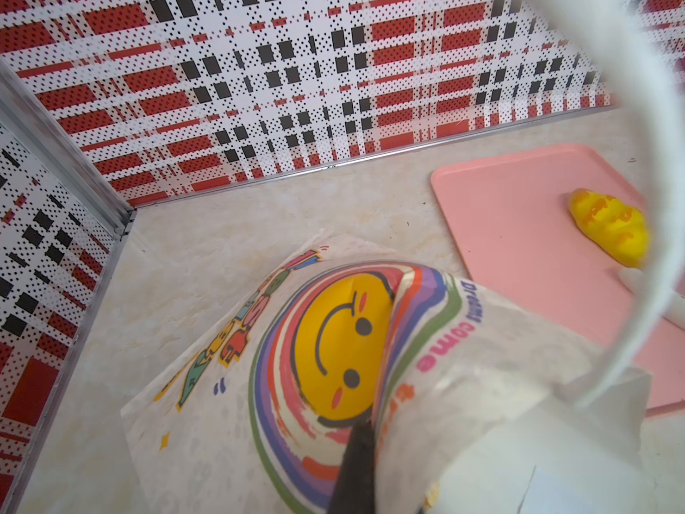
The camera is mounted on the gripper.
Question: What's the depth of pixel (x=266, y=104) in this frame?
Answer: About 535 millimeters

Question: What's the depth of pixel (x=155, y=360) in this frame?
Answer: About 385 millimeters

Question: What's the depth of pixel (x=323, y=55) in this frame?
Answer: About 493 millimeters

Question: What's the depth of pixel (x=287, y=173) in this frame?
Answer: About 582 millimeters

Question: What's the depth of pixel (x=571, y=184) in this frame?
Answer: About 436 millimeters

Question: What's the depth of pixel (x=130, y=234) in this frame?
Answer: About 538 millimeters

